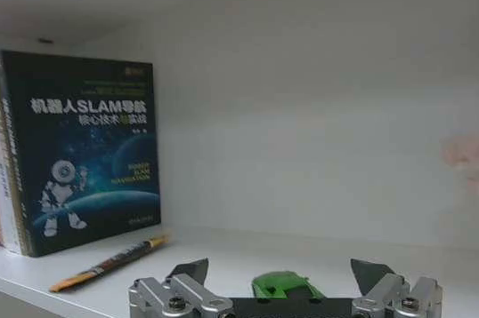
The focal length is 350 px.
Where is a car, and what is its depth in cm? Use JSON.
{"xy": [284, 285], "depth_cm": 25.8}
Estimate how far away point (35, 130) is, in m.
0.43
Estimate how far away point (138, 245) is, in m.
0.42
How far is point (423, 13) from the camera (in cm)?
32.4
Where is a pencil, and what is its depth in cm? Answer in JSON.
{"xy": [112, 262], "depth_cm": 37.4}
